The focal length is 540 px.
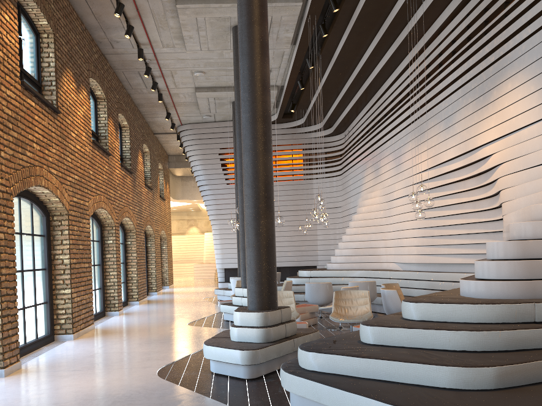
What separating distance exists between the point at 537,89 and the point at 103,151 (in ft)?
29.0

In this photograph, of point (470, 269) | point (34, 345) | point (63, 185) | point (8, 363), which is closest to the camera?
point (8, 363)

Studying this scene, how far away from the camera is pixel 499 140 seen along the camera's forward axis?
25.4 feet

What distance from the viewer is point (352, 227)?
47.0 ft

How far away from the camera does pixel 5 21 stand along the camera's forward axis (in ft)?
23.3

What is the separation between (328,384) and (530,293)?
82.1 inches

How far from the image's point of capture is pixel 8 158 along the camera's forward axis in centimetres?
689

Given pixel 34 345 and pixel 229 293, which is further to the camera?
pixel 229 293

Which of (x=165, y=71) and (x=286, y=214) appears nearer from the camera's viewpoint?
(x=165, y=71)

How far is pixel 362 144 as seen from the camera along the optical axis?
15.4m

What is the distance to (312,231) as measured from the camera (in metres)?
19.0

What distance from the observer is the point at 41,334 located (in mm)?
8591

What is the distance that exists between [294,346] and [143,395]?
201cm

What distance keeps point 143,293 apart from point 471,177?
1098 centimetres

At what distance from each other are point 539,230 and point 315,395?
8.94 feet

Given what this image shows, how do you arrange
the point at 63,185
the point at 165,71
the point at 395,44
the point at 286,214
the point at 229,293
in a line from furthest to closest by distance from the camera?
the point at 286,214, the point at 229,293, the point at 165,71, the point at 395,44, the point at 63,185

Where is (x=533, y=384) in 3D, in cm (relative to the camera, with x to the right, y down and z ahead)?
(190, 132, 388)

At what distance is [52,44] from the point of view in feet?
30.0

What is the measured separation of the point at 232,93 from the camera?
1586cm

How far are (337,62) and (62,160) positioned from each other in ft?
22.4

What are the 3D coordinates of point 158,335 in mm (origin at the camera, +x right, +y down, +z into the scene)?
(-1986, 2341, 9271)

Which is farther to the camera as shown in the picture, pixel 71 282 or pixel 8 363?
pixel 71 282

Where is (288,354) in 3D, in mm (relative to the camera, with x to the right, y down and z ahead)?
(219, 1853, 6446)
